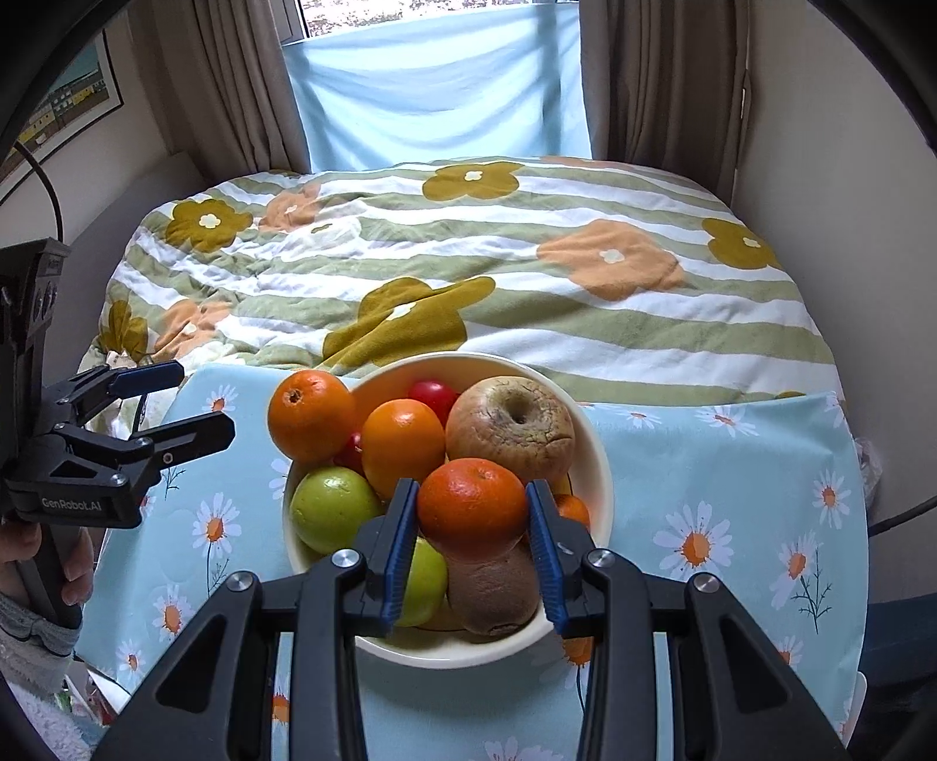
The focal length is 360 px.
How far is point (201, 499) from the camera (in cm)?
24.6
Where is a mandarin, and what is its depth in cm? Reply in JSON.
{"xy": [402, 437], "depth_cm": 18.8}
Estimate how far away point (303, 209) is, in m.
0.894
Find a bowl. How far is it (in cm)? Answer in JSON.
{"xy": [450, 645], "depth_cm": 15.8}
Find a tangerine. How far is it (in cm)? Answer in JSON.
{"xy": [469, 503], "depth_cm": 10.1}
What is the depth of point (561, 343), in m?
0.519
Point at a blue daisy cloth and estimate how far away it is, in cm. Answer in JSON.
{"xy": [749, 495], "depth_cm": 19.7}
